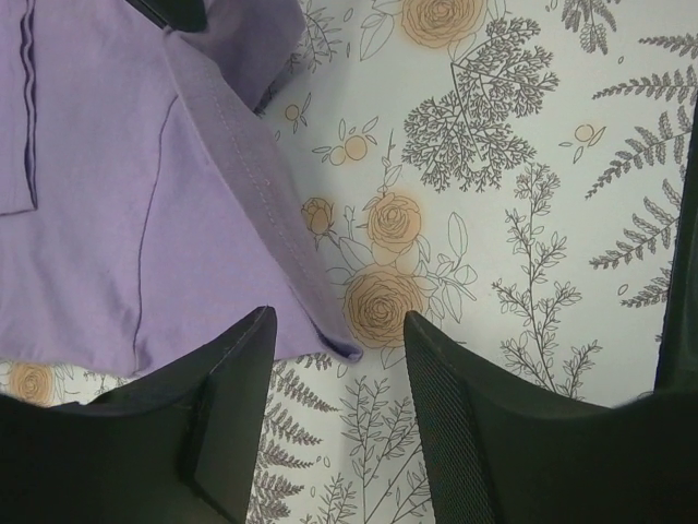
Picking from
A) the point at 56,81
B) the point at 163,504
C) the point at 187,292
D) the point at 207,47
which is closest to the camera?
the point at 163,504

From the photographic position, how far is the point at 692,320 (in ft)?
0.544

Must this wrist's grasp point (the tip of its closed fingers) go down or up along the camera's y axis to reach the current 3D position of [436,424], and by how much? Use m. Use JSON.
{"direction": "down", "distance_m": 0.017}

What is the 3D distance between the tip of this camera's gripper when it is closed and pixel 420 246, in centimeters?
7.0

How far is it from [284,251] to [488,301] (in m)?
0.095

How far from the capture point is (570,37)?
186 millimetres

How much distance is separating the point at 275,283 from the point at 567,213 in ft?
0.459

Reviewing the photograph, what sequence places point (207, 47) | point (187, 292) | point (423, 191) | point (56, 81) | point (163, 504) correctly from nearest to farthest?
1. point (163, 504)
2. point (207, 47)
3. point (423, 191)
4. point (187, 292)
5. point (56, 81)

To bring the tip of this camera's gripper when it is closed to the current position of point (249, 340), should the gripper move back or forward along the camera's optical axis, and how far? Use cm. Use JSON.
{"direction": "back", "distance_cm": 4.0}

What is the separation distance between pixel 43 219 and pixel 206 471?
26.9 cm

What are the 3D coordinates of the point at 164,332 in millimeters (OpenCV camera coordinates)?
(-99, 37, 239)

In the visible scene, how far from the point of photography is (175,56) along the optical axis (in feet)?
0.486

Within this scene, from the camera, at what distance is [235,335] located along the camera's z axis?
0.113 meters

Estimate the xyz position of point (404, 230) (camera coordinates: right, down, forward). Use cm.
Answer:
(3.0, -1.7, 20.3)

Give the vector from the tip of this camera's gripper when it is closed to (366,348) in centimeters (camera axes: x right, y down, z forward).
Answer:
(1.4, 2.2, 5.6)

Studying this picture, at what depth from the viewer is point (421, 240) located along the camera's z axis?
20.0 cm

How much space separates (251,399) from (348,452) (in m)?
0.113

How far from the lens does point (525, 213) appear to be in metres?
0.187

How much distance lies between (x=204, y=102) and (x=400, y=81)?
10.3 centimetres

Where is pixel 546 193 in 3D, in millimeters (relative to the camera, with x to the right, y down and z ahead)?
(90, -31, 185)

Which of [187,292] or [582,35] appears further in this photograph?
[187,292]

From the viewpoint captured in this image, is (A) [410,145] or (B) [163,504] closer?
(B) [163,504]

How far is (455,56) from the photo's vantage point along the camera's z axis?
0.659ft

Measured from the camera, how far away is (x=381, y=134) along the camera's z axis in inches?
8.26

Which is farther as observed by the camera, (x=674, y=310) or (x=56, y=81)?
(x=56, y=81)

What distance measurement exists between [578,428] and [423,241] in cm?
16.1

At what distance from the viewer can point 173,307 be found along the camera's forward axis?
238 mm
